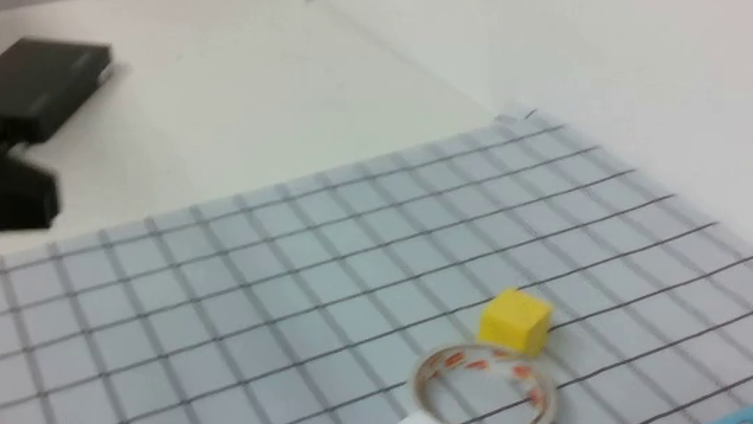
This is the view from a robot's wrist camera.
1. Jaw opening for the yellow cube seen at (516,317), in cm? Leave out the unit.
4.6
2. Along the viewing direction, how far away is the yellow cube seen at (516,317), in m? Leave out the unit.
0.548
